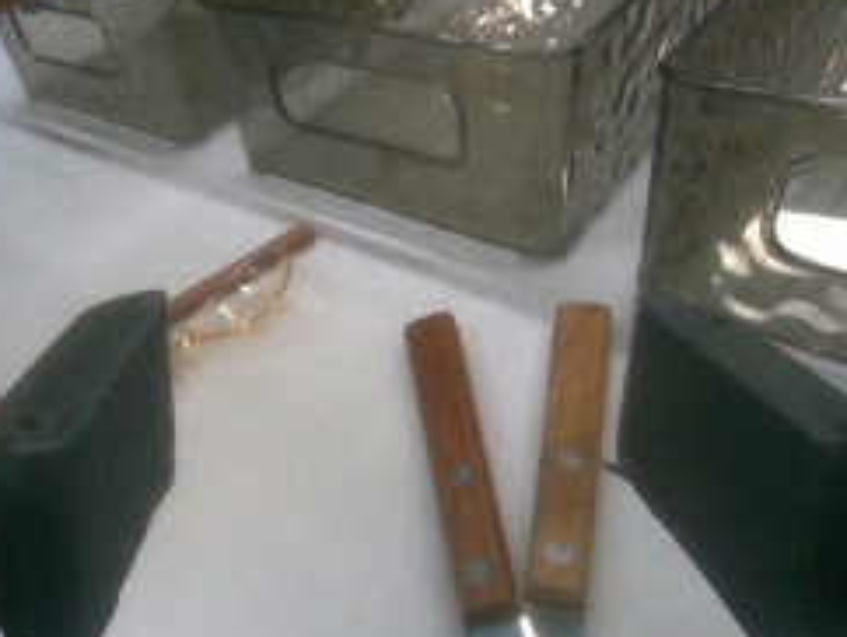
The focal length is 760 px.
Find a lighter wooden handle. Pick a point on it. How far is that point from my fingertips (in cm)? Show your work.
Where the fingertips would meet: at (388, 335), depth ≈ 11.2 cm
Lighter wooden handle: at (561, 526), depth ≈ 17.5 cm
Forward = object depth - fingertip depth = 17.5 - 11.2 = 6.3 cm
Right of the fingertips ≈ 4.5 cm
Down from the fingertips ≈ 4.8 cm
Straight-line distance = √(forward² + right² + down²) = √(6.3² + 4.5² + 4.8²) = 9.1 cm
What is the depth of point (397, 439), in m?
0.217
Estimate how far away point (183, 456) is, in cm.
22.5
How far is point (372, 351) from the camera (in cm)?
24.5
